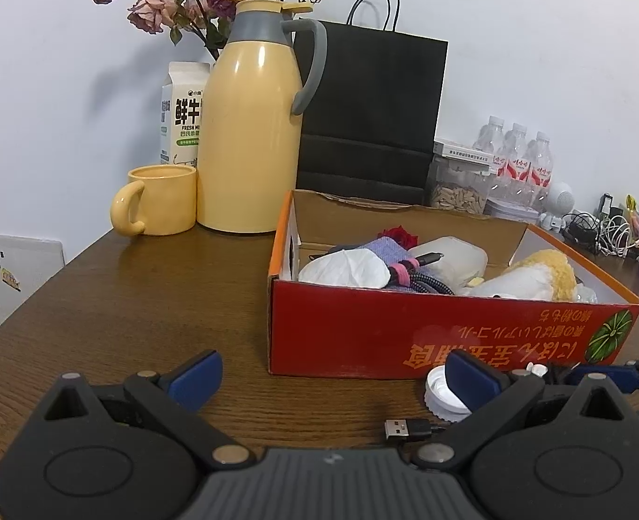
**Question:** Work out how far the spot at [238, 299] is from the camera's viewpoint.
**Answer:** 302 millimeters.

**Question:** Please compute the straight-line distance between the spot at [51, 208] and the spot at [83, 22].
**Answer:** 454 millimeters.

**Question:** The spot at [83, 22] closer than the spot at [346, 405]? Reply YES or NO.
**Answer:** NO.

**Question:** Camera distance of the spot at [336, 327]?
**Answer:** 201 millimeters.

**Question:** Can you tell how far the spot at [455, 107] is from the camera?
**Answer:** 622 millimeters.

**Question:** Camera-to-spot at [289, 330] range?
**Answer:** 201 millimeters.

**Question:** From the viewpoint of this shot, is the spot at [51, 208] under 390 millimeters away? Reply YES or NO.
**Answer:** NO.

